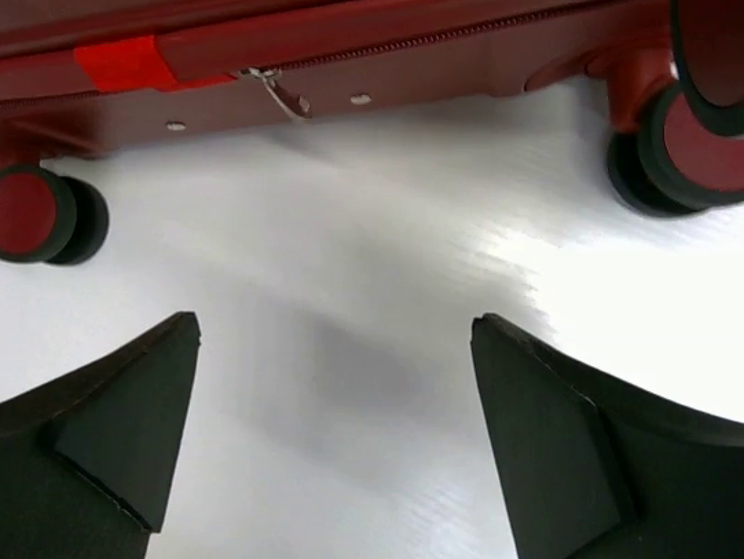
To bring the camera into contact with one of the black double caster wheel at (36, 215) or the luggage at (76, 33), which needs more travel? The black double caster wheel
With y pointing up, when moving the mouse from the black double caster wheel to the luggage, is the vertical offset positive or negative? Positive
